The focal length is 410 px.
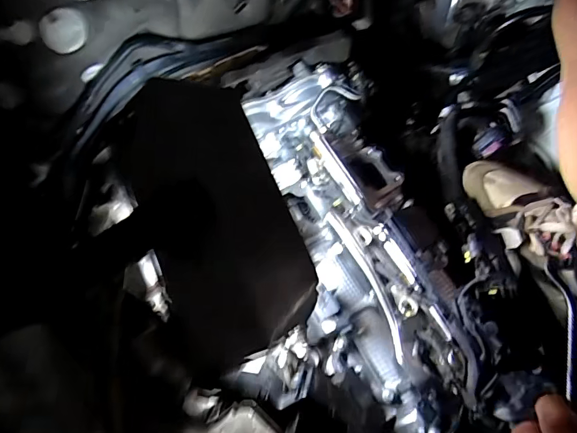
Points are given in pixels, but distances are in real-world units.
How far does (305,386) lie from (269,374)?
1.39 inches

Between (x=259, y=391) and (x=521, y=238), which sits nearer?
(x=259, y=391)

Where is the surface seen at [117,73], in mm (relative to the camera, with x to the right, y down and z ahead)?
(-256, -214, 602)

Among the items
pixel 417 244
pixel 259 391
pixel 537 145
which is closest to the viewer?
pixel 259 391

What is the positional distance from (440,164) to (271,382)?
0.412 meters

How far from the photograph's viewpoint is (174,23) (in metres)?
0.602

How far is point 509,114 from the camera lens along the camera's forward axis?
648 mm

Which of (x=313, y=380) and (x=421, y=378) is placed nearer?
(x=313, y=380)

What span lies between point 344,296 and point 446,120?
310 mm

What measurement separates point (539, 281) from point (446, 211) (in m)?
0.141

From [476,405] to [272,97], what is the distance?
417 millimetres

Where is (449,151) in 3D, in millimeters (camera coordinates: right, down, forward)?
(226, -92, 605)

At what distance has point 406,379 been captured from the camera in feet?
1.448

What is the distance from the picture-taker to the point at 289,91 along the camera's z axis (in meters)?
0.556

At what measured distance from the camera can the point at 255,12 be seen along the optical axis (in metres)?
0.660

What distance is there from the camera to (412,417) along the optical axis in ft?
1.459

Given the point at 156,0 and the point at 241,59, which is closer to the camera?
the point at 156,0

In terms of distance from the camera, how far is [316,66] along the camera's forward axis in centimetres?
57.0

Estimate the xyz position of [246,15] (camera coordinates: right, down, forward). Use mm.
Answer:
(-68, -320, 657)

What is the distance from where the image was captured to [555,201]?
55.4cm

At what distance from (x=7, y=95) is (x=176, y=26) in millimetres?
255

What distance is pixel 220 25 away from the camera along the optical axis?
0.659 m

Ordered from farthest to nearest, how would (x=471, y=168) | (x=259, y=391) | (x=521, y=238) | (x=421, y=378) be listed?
(x=471, y=168), (x=521, y=238), (x=421, y=378), (x=259, y=391)
